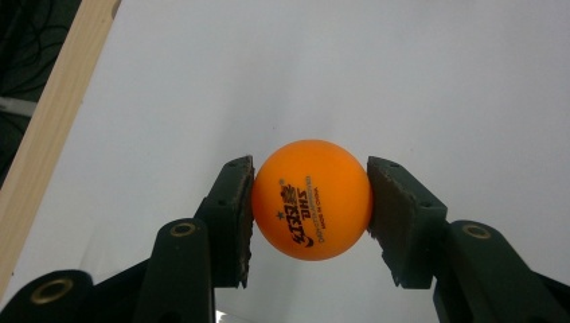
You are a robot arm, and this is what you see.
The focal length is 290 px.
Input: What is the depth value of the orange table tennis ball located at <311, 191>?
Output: Depth: 7.4 centimetres.
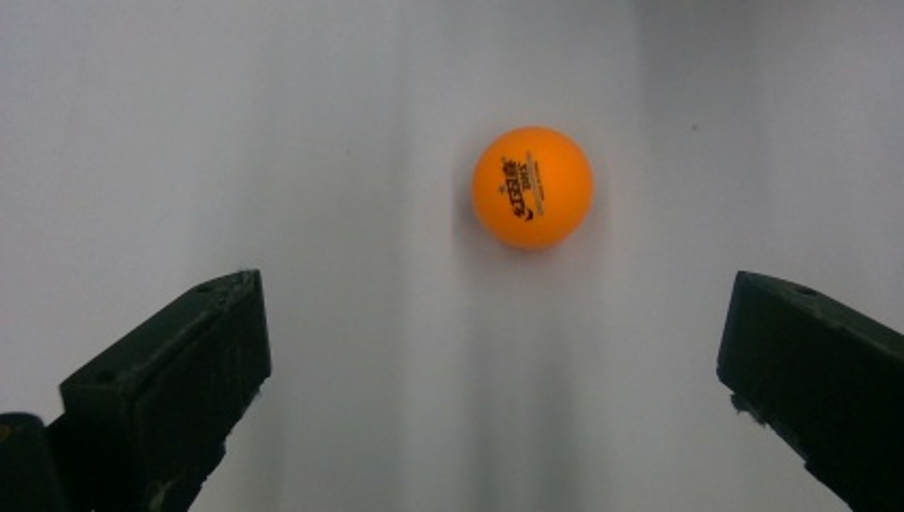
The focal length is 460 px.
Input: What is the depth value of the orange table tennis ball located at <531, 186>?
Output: Depth: 14.1 centimetres.
